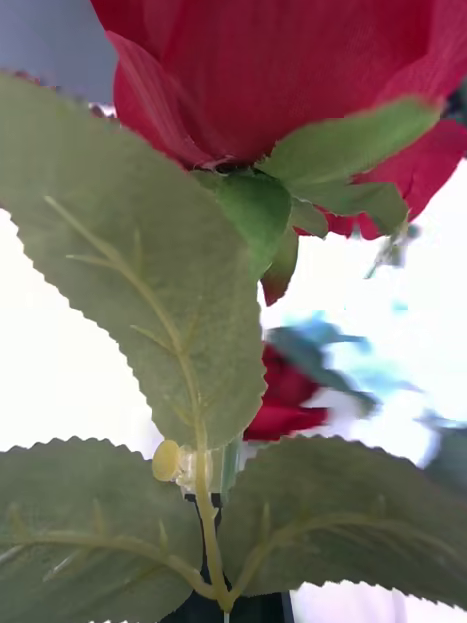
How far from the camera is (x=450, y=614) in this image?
0.344m

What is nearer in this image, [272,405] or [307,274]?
[272,405]

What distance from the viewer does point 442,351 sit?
1.422 ft

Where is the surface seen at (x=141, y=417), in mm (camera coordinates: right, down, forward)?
(-65, 75, 275)

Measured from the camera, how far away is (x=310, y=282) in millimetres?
375

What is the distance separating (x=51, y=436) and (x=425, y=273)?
417 millimetres

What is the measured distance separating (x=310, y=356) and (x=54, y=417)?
17.0 cm

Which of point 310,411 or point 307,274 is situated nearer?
point 310,411

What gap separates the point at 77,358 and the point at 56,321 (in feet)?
0.096

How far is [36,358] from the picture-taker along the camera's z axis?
0.840 ft

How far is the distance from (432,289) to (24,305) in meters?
0.420

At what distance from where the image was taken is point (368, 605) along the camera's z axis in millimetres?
313

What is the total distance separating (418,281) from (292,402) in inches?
10.92

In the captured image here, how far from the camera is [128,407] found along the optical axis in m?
0.273

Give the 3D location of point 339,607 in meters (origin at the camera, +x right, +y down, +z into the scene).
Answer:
(0.082, 0.229, 0.301)

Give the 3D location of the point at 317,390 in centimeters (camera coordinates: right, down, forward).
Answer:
(5.6, 5.3, 26.4)

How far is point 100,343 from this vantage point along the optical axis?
0.277 meters

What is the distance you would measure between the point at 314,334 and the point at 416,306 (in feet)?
0.726

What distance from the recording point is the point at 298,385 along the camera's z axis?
25.3cm

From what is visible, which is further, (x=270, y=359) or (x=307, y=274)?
(x=307, y=274)

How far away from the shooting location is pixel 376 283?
415 millimetres
